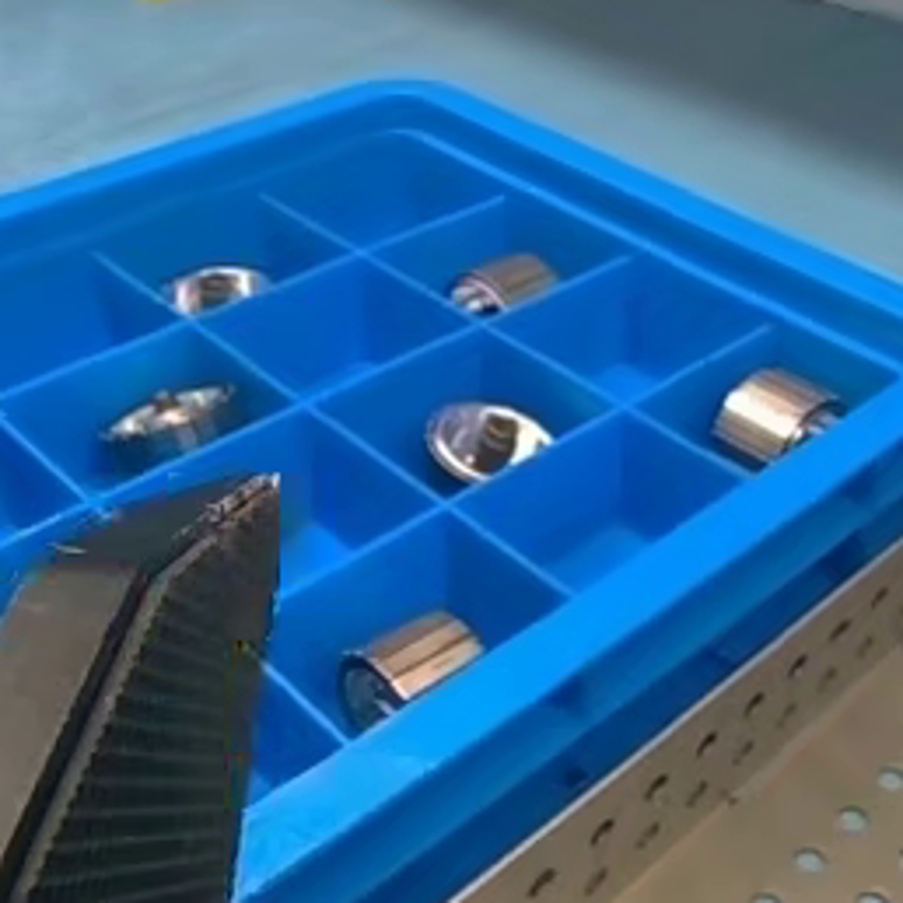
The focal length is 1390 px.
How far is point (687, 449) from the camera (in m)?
0.321
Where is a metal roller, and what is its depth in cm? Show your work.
Location: (386, 659)
Endpoints: (343, 702), (463, 625)
Span in pixels = √((463 − 343)² + (702 − 625)²) = 143 px
Actual span ≈ 3.0 cm
Depth = focal length × actual span / span in pixels = 1390 × 3.0 / 143 = 29.2 cm
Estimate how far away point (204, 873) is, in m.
0.083
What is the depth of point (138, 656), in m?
0.073
